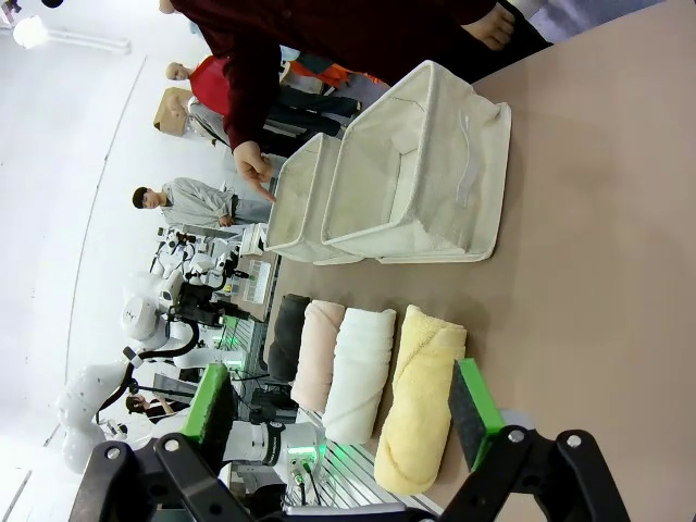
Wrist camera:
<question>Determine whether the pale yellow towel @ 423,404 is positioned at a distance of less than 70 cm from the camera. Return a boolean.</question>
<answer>true</answer>
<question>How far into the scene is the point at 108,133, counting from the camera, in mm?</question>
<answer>4347 mm</answer>
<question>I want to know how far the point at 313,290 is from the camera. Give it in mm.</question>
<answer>956 mm</answer>
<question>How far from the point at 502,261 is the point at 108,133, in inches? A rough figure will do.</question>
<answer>215 in</answer>
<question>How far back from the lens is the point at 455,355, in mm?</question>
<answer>430 mm</answer>
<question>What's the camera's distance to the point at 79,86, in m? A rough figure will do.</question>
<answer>4.05 m</answer>
